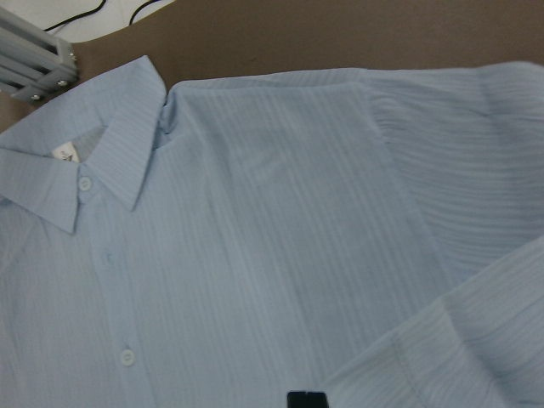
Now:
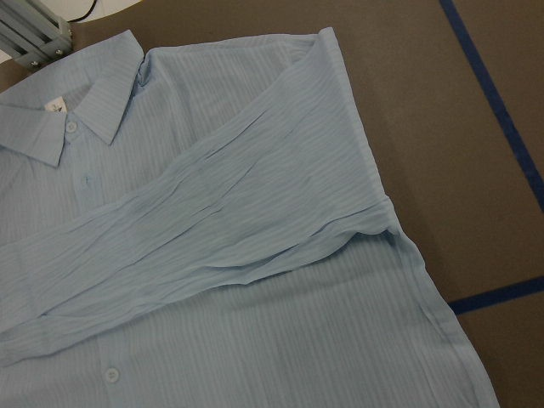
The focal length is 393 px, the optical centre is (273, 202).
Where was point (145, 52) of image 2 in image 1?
[168, 88]
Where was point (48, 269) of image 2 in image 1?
[72, 360]
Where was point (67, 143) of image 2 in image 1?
[82, 204]
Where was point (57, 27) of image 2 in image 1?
[55, 54]
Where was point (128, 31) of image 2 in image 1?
[145, 57]
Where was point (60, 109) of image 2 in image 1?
[71, 157]
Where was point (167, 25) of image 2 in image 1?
[195, 48]
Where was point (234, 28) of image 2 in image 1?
[285, 55]
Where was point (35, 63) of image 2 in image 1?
[36, 97]
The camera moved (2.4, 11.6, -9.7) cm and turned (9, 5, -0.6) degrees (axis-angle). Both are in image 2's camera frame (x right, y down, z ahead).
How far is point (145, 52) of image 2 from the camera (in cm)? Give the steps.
Match in image 1: (168, 88)
Lens distortion: small
With the camera's turn undone = (168, 88) rotated by (-9, -5, 0.6) degrees = (135, 149)
Shift in y = 149 - 52 = 97 px
Pixels from centre = 149 - 202 = -53 px
Depth = (focal length * move down - pixels from centre * move ahead) / shift = (393 * 11.6 - (-53) * (-9.7)) / 97 = (4558.8 - 514.1) / 97 = 4044.7 / 97 = 41.7 cm
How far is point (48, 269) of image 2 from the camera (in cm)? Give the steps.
Match in image 1: (72, 360)
Lens distortion: small
With the camera's turn undone = (72, 360) rotated by (-9, -5, 0.6) degrees = (5, 446)
Shift in y = 446 - 269 = 177 px
Pixels from centre = 446 - 202 = 244 px
Depth = (focal length * move down - pixels from centre * move ahead) / shift = (393 * 11.6 - 244 * (-9.7)) / 177 = (4558.8 - (-2366.8)) / 177 = 6925.6 / 177 = 39.1 cm
